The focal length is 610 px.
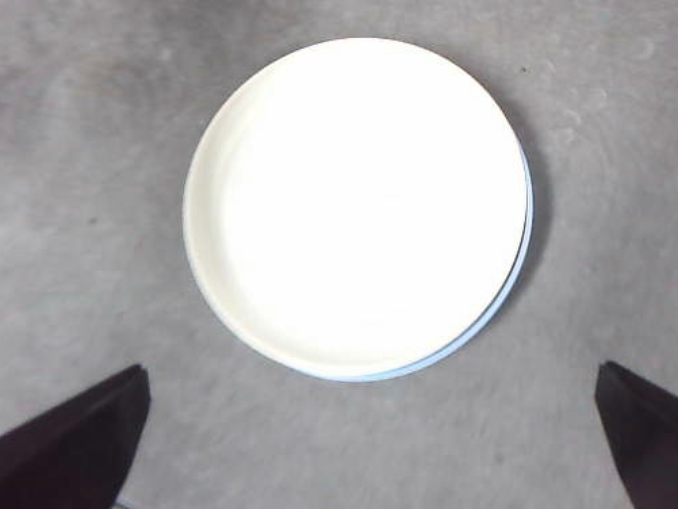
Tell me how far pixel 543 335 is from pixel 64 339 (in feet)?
1.02

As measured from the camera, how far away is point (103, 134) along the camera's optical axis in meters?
0.46

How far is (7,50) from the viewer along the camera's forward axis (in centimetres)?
50.9

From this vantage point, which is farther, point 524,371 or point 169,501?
point 169,501

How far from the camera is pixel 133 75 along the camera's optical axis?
46.5 cm

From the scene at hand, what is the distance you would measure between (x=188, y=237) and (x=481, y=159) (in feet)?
0.63

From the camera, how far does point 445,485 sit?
0.34 meters

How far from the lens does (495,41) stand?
0.40 meters

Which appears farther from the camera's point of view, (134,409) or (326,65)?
(326,65)

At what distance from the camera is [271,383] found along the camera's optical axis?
1.244 ft

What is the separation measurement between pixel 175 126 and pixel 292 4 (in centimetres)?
12.4

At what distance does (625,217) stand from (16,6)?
504 millimetres

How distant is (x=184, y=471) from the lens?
1.249ft

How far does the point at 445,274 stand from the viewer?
363 mm

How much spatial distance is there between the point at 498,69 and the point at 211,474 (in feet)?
1.02

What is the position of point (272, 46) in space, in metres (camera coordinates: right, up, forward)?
(-0.048, 0.150, 0.441)

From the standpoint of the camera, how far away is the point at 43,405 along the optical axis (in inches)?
16.45

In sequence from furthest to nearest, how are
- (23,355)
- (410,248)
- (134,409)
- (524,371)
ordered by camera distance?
(23,355) → (410,248) → (524,371) → (134,409)

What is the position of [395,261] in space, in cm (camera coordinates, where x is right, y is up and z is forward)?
(3.5, -0.5, 37.7)

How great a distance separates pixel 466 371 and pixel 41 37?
1.392ft

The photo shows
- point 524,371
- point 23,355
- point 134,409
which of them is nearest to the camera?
point 134,409

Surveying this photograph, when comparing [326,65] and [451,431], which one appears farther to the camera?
[326,65]

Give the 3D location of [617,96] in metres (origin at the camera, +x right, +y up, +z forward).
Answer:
(0.170, 0.096, 0.363)
